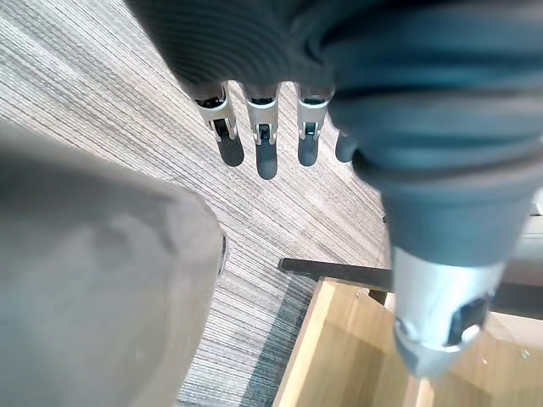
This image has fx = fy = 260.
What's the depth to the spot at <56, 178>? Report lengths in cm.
15.7 cm
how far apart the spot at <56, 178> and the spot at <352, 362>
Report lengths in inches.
17.1 in
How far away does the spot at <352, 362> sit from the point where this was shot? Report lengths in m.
0.401 m
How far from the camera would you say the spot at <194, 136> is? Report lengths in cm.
40.0 cm
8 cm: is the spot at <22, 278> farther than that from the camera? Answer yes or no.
yes
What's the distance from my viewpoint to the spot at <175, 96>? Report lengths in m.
0.386 m
